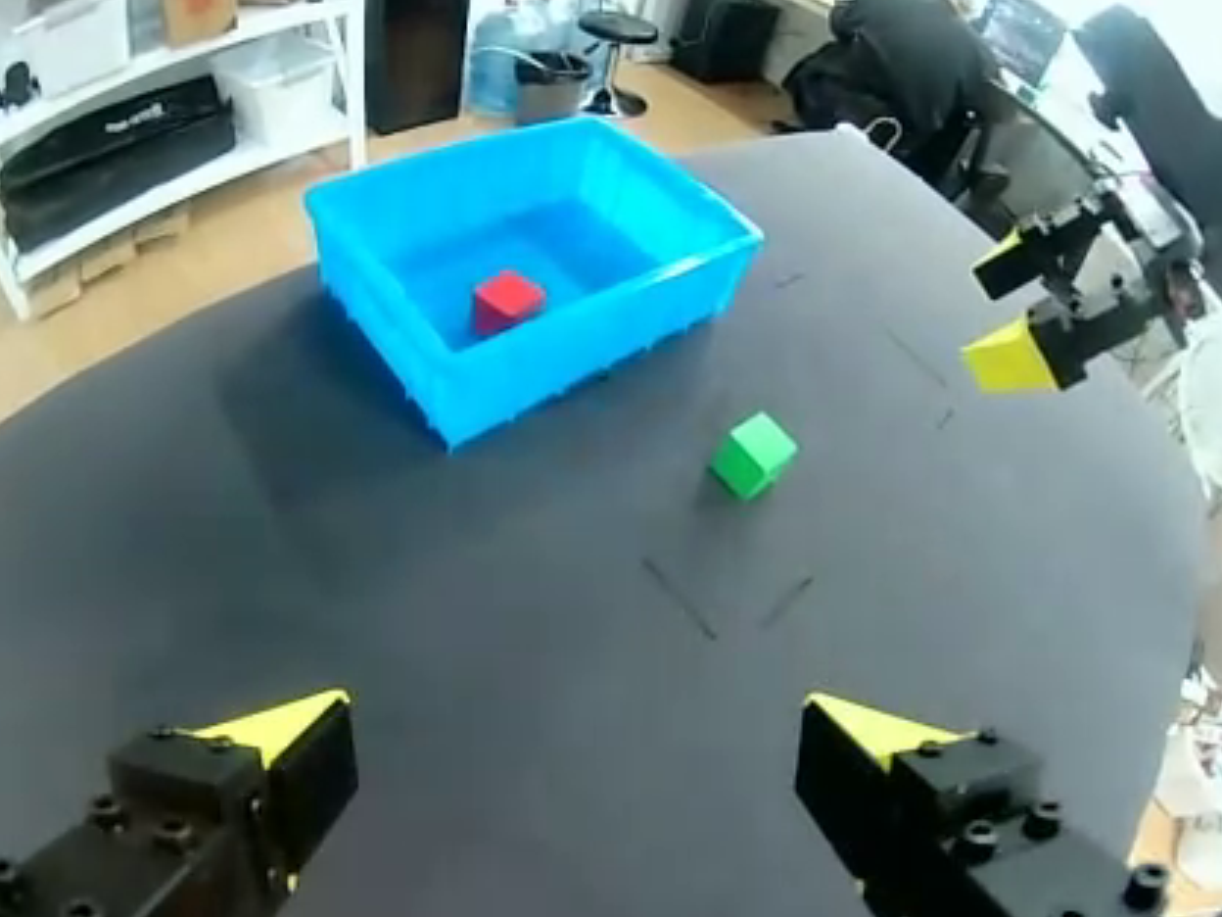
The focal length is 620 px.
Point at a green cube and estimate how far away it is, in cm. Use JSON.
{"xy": [753, 457], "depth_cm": 30.6}
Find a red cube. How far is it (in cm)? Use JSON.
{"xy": [509, 295], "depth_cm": 33.1}
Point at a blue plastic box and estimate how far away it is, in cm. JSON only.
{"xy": [635, 251], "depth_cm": 42.2}
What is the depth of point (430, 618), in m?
0.265
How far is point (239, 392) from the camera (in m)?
0.312
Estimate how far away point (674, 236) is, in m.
0.397
